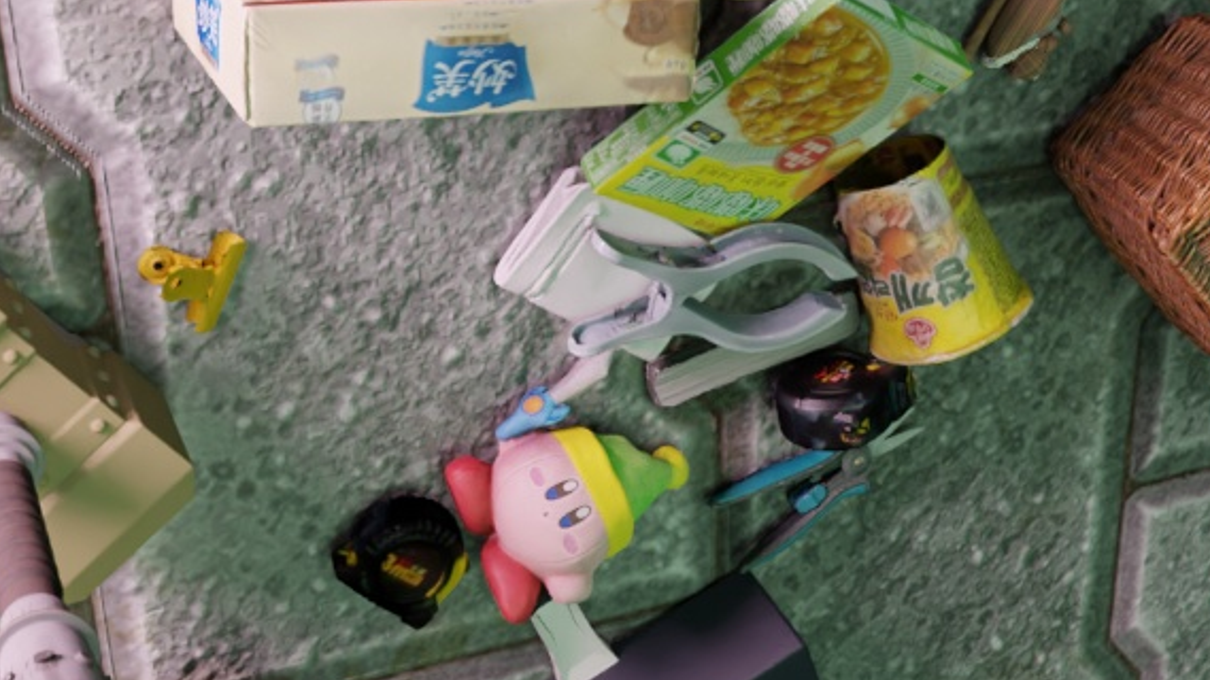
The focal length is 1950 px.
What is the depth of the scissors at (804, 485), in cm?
119.2
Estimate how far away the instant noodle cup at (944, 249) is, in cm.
111.3
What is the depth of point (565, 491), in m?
1.050
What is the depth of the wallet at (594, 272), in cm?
106.6
